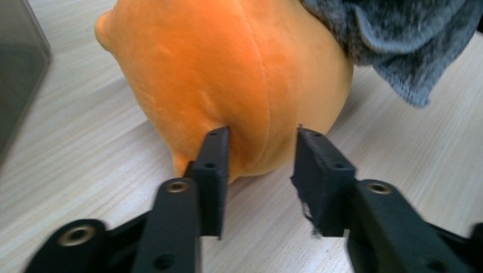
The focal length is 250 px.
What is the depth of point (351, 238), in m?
0.07
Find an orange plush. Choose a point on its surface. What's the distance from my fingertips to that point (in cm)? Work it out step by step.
Where the fingertips would meet: at (262, 153), depth ≈ 11.4 cm
Orange plush: at (237, 64), depth ≈ 10.4 cm
Forward = object depth - fingertip depth = 10.4 - 11.4 = -1.0 cm
Right of the fingertips ≈ -1.1 cm
Down from the fingertips ≈ -3.8 cm
Distance = sqrt(forward^2 + right^2 + down^2) = sqrt((-1.0)^2 + (-1.1)^2 + (-3.8)^2) = 4.1 cm
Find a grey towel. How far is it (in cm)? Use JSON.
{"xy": [403, 36], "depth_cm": 11.1}
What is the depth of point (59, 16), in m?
0.23
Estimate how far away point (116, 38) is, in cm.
13.0
